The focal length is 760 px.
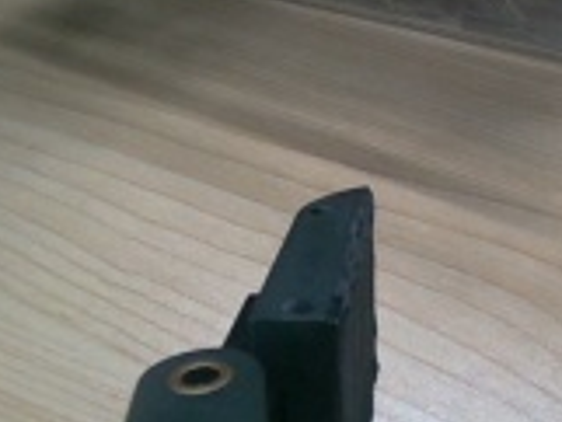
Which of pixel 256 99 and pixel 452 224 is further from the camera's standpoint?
pixel 256 99

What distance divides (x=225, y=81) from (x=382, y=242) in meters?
0.099

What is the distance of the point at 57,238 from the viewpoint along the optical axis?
236 millimetres

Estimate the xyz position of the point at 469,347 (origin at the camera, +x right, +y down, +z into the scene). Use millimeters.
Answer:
(43, 31, 167)

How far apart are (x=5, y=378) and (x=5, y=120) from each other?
0.114 metres

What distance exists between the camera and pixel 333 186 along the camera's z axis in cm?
21.6

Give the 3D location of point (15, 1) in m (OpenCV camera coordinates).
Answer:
(-0.111, -0.090, 0.354)

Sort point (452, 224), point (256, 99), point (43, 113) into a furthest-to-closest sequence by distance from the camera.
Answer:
point (43, 113)
point (256, 99)
point (452, 224)

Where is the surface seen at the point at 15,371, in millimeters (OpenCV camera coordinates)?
(-64, 40, 205)

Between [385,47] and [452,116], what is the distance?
4.7 cm

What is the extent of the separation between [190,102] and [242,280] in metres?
0.085

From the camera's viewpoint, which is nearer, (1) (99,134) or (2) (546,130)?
(2) (546,130)

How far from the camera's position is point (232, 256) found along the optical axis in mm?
210

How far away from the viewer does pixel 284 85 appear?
0.839ft

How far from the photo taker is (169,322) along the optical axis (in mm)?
200

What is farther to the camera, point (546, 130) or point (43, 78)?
point (43, 78)

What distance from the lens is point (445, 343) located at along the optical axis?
0.170 meters

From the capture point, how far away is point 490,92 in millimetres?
224

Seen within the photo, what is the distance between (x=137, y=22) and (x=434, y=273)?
18.1cm

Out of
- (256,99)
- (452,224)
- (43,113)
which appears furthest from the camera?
(43,113)

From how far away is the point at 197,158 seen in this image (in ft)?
0.797

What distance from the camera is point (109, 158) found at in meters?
0.256

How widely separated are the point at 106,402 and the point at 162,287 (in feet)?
0.110
